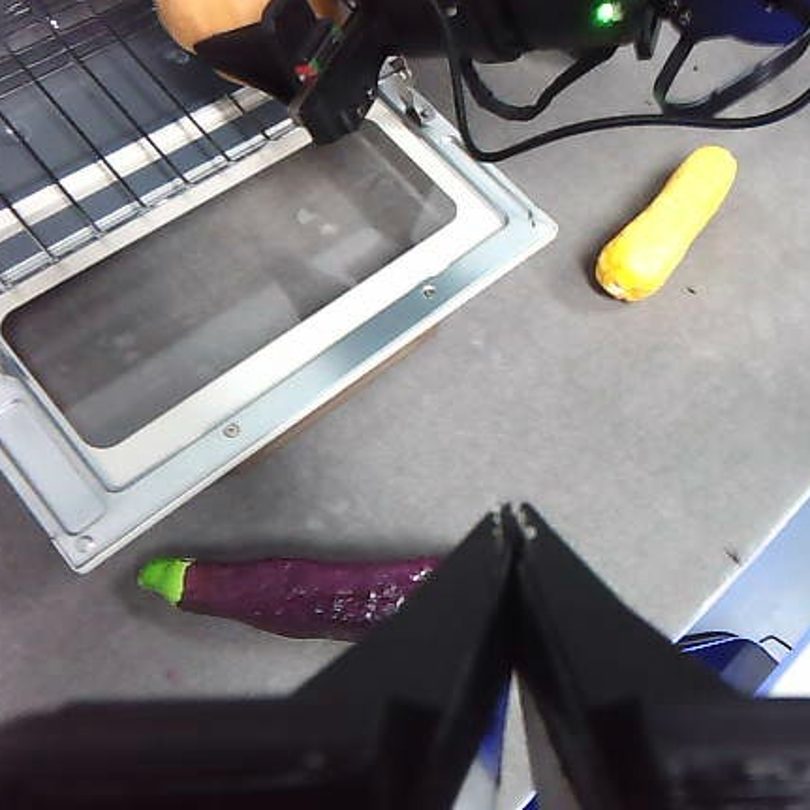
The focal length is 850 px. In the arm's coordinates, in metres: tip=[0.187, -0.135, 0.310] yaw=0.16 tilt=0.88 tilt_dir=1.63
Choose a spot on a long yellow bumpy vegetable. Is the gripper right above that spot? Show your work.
Long yellow bumpy vegetable: at (645, 250)
Spot straight below the gripper: (436, 756)
Error right in the picture ≈ 0.107 m
Error up in the picture ≈ 0.262 m
Picture right, in the arm's axes = (cos(yaw), sin(yaw)) = (cos(0.16), sin(0.16)) = (0.987, 0.159)
Picture up, in the arm's axes = (-sin(yaw), cos(yaw)) = (-0.159, 0.987)
Move = error right * picture right + error up * picture up = 0.107 * (0.987, 0.159) + 0.262 * (-0.159, 0.987) = (0.064, 0.276) m
Goal = tip + move = (0.187, -0.135) + (0.064, 0.276) = (0.251, 0.141) m
Length of the move = sqrt(0.064^2 + 0.276^2) = 0.283 m
Lined up (within 0.02 m)? 0.283 >= 0.02, so no
